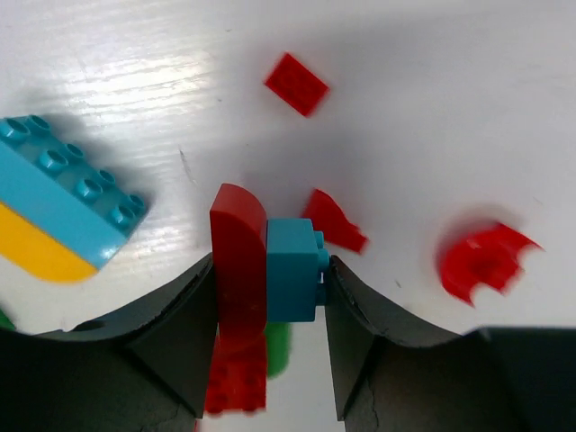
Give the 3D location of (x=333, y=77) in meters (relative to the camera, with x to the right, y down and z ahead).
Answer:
(0.022, -0.066, 0.166)

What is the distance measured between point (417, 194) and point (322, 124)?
2.57 inches

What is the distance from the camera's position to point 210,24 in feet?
0.50

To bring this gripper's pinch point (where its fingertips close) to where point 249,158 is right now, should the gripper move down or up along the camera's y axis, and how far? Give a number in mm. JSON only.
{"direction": "up", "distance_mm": 47}

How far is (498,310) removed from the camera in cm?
22.3

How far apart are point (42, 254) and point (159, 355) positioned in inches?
3.88

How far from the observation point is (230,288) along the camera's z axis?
0.13 metres

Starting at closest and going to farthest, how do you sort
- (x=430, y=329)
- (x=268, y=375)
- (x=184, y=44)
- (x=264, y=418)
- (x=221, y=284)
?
(x=430, y=329)
(x=221, y=284)
(x=184, y=44)
(x=268, y=375)
(x=264, y=418)

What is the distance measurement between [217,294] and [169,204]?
6.6 centimetres

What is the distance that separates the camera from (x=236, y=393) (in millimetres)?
168

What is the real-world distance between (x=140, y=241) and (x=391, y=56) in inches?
6.05

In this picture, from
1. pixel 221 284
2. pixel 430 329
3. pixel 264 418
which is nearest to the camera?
pixel 430 329

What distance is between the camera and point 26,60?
14.9 cm

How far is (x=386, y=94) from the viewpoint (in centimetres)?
17.2

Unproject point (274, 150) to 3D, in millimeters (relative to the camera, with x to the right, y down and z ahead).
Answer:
(-6, -33, 174)

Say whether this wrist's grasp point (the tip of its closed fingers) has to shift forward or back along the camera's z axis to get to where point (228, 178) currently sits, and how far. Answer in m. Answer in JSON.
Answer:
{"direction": "forward", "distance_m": 0.026}

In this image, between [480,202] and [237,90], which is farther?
[480,202]

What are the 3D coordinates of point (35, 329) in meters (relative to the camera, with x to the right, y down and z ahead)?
(-0.136, 0.061, 0.189)

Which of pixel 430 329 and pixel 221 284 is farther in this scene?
pixel 221 284

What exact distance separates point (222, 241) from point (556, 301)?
0.23 metres

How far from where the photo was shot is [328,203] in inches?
6.84

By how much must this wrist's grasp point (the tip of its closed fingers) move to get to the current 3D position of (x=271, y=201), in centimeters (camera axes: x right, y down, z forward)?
(-0.2, -2.6, 3.3)

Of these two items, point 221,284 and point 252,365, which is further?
point 252,365

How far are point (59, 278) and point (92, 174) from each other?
0.05 m

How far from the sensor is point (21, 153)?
0.13m

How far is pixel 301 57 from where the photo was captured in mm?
161

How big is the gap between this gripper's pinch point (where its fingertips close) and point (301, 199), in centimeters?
4.6
